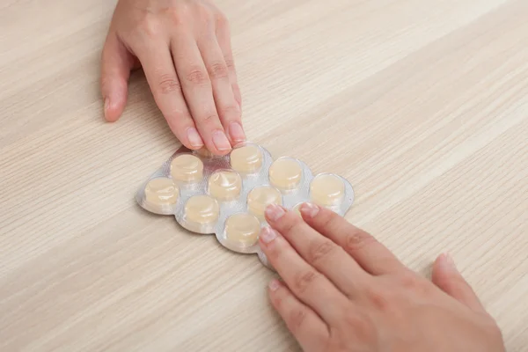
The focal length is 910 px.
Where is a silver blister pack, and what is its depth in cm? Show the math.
Location: (238, 193)
Edges: (135, 196), (352, 191)
Apparent size = √((352 − 135)² + (196 − 191)²) = 217 px
True size ≈ 12.3 cm
Distance from the camera = focal length × true size / apparent size = 910 × 12.3 / 217 = 51.6 cm
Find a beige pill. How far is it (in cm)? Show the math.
Location: (243, 229)
Edges: (225, 223), (258, 234)
Apparent size = √((258 − 225)² + (234 − 223)²) = 35 px
True size ≈ 1.9 cm
Distance from the camera = focal length × true size / apparent size = 910 × 1.9 / 35 = 49.4 cm
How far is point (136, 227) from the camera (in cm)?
50.3
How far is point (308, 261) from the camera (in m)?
0.475
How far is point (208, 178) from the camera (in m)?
0.527
